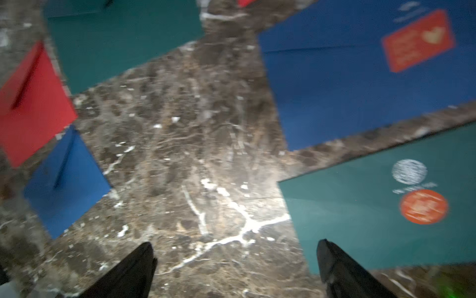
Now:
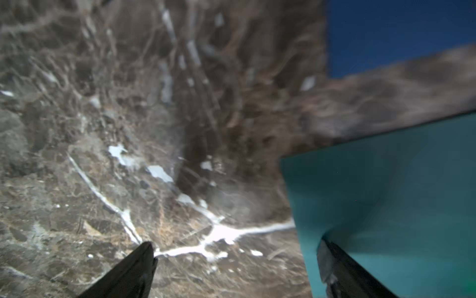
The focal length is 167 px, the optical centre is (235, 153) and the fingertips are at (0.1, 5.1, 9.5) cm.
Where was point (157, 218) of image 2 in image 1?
[218, 217]
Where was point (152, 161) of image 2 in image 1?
[220, 186]
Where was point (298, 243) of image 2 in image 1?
[292, 230]
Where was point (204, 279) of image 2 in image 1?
[240, 263]
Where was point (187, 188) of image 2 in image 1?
[234, 198]
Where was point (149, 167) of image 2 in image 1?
[217, 188]
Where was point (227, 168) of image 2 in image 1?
[253, 187]
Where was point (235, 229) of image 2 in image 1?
[258, 222]
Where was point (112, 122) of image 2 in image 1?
[206, 169]
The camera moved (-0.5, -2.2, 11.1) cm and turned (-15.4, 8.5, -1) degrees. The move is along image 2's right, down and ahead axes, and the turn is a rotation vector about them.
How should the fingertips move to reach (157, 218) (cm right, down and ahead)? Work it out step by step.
Match in image 1: (218, 217)
Lens distortion: small
Without the rotation = (218, 217) rotated by (15.4, -8.5, 1) degrees = (193, 170)
Disparity in y = 170 - 218 = -48 px
Pixels from centre = 170 - 153 = 17 px
Depth = (focal length * move down - pixels from centre * move ahead) / disparity = (167 * (-2.2) - 17 * 11.1) / (-48) = (-367.4 - 188.7) / (-48) = -556.1 / (-48) = 11.6 cm
Right of the camera: about -5.4 cm
Down from the camera: about 4.2 cm
From the fingertips = (right, down, depth) - fingertips = (-5.4, 4.2, 11.6) - (0.1, 5.1, 9.5) = (-5.5, -0.9, 2.1) cm
Is that point where the fingertips would close? no
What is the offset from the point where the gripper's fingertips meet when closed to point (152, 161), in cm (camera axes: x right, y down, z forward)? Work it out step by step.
Match in image 1: (220, 186)
Lens distortion: small
Without the rotation = (220, 186) rotated by (15.4, -8.5, 1) degrees = (195, 140)
Disparity in x = 195 - 152 = 43 px
Pixels from centre = 195 - 235 = -40 px
Depth = (focal length * move right - pixels from centre * move ahead) / disparity = (167 * (-0.5) - (-40) * 11.1) / 43 = (-83.5 - (-444)) / 43 = 360.5 / 43 = 8.4 cm
Right of the camera = (x - centre x) * depth / focal length = (152 - 235) * 8.4 / 167 = -4.2 cm
Down from the camera = (y - centre y) * depth / focal length = (161 - 153) * 8.4 / 167 = 0.4 cm
From the fingertips = (right, down, depth) - fingertips = (-4.2, 0.4, 8.4) - (0.1, 5.1, 9.5) = (-4.3, -4.7, -1.1) cm
Is that point where the fingertips would close? no
